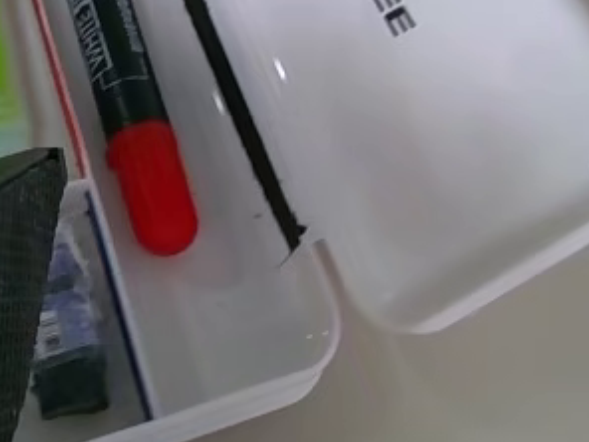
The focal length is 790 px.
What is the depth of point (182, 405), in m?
0.19
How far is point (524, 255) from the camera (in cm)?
16.7
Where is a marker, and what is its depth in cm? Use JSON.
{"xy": [146, 160], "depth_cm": 21.1}
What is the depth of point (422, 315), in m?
0.18
